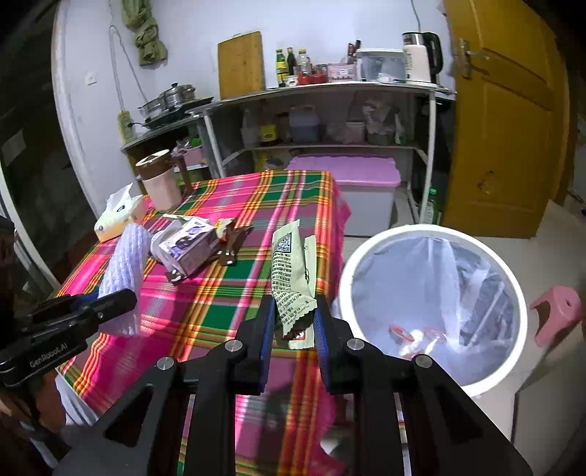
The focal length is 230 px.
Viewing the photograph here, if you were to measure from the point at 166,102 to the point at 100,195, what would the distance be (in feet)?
2.33

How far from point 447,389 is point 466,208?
1.16m

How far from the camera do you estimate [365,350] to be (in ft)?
0.24

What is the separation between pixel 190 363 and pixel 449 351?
36.8 centimetres

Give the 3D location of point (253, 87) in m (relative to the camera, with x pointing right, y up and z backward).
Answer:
(-0.217, 0.930, -1.066)

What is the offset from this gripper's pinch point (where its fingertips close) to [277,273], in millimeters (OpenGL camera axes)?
(-9, 20, -7)

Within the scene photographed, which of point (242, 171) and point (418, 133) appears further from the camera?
point (242, 171)

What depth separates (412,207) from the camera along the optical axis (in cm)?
112.7

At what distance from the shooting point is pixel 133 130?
43.61 inches

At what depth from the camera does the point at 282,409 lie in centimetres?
15.1

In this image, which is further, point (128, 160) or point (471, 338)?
point (128, 160)

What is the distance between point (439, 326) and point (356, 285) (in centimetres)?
20.3

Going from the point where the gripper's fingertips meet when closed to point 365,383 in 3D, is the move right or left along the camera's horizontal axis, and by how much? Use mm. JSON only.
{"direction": "right", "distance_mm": 22}

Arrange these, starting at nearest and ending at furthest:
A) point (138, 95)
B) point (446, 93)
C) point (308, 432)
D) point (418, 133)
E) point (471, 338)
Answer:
1. point (308, 432)
2. point (471, 338)
3. point (446, 93)
4. point (418, 133)
5. point (138, 95)

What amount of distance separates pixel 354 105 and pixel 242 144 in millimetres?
707

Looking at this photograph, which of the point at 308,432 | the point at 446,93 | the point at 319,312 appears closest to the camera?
the point at 319,312

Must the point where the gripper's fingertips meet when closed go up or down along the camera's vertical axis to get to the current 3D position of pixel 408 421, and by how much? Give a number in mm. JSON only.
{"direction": "down", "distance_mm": 23}

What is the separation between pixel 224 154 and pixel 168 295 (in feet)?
3.35

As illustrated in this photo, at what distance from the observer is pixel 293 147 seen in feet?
3.81

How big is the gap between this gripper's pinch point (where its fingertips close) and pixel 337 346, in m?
0.05

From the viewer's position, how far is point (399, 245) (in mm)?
293

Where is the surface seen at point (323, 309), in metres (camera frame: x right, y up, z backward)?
(0.016, -0.030, -0.105)

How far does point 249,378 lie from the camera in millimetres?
65

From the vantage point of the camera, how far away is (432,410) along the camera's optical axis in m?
0.04

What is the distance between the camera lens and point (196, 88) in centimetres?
117.4

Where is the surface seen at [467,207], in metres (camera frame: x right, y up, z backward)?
(0.864, 0.191, -0.841)

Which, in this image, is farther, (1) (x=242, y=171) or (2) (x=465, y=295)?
(1) (x=242, y=171)
